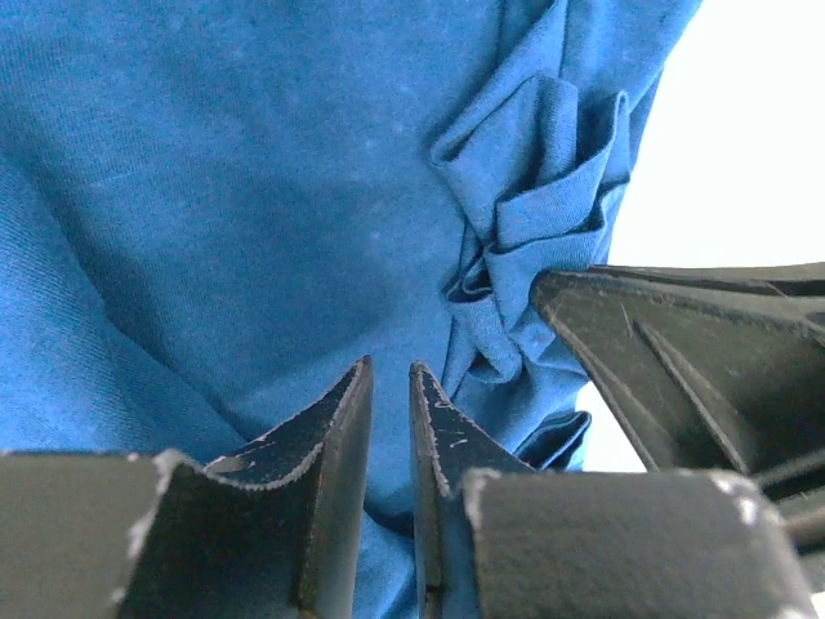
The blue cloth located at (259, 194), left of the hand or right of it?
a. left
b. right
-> a. left
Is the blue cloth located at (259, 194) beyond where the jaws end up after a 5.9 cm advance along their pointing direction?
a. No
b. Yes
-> a. No
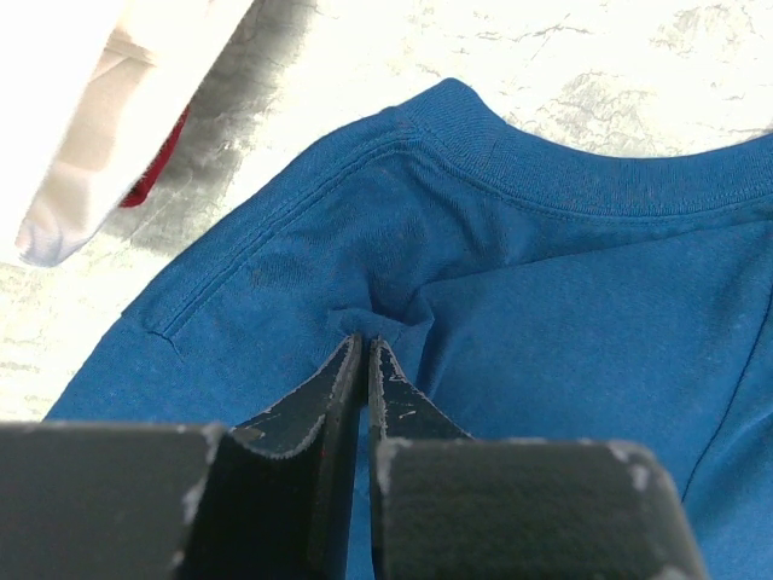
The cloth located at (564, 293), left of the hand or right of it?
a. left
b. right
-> b. right
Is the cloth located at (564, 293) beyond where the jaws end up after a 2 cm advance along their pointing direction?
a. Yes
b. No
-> a. Yes
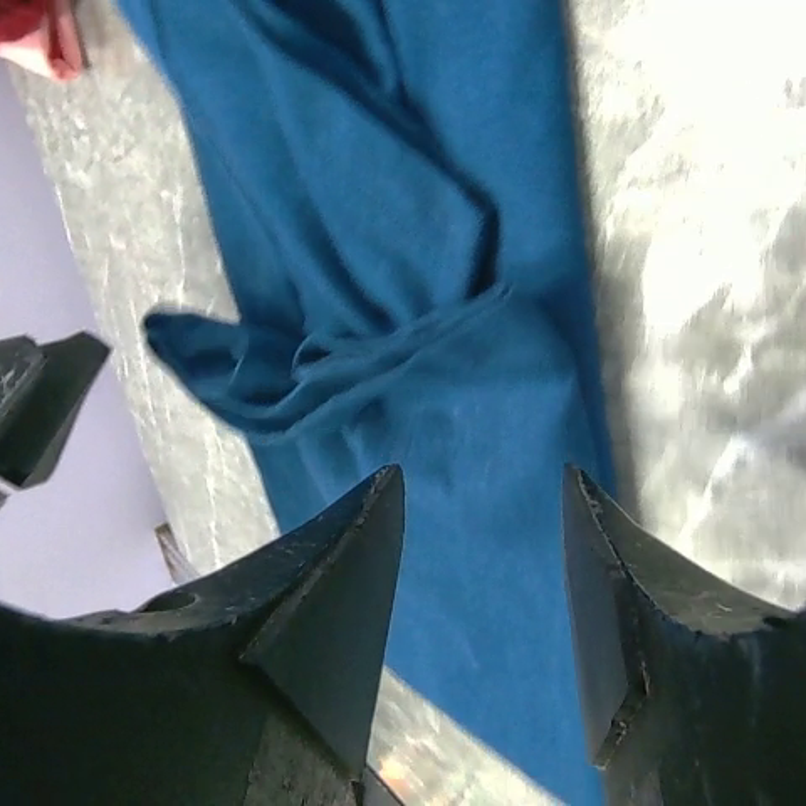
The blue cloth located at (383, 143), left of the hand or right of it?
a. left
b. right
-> a. left
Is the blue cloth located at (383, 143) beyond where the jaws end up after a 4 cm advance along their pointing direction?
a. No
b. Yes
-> b. Yes
